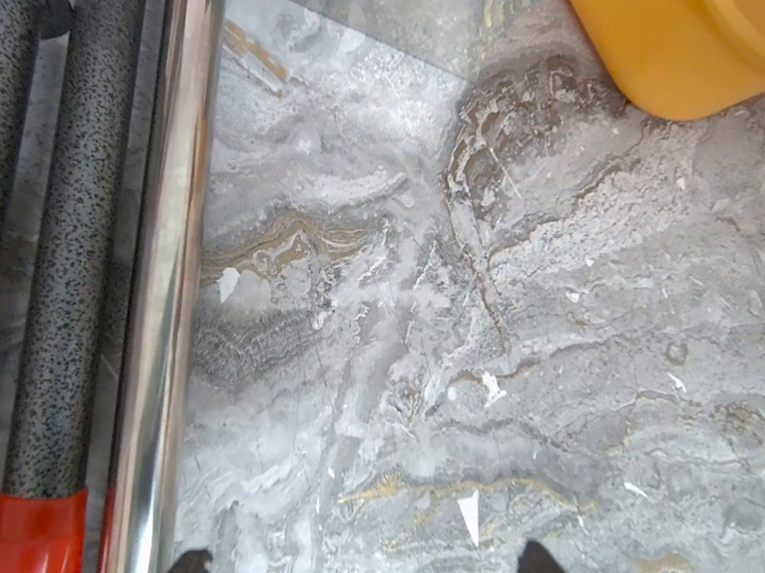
**Question:** Does a rightward nudge carry the chrome shaft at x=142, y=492 toward the centre or away from the centre of the image?
**Answer:** toward the centre

**Question:** After spinning the image a half circle, would the chrome shaft lie right or left of centre?
**Answer:** right

